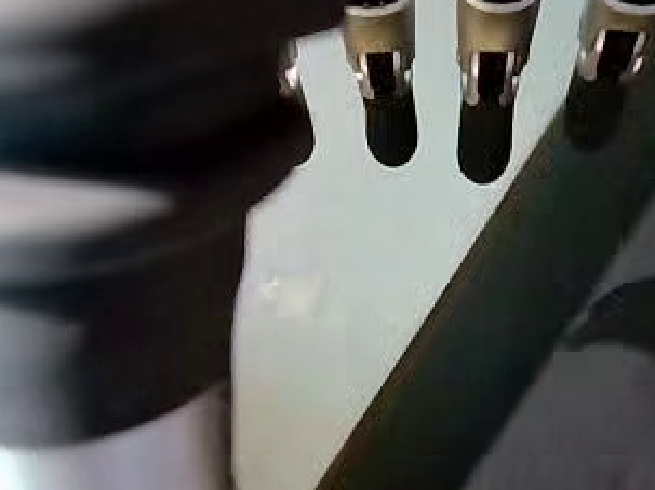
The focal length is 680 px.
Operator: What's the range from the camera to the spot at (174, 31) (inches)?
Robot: 2.1 inches
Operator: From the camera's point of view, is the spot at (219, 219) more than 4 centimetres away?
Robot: yes
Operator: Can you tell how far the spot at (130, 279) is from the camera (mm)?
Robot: 63 millimetres
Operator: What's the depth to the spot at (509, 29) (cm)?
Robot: 14.6 centimetres
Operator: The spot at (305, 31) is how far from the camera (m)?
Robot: 0.063 metres
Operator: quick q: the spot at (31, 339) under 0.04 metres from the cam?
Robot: no
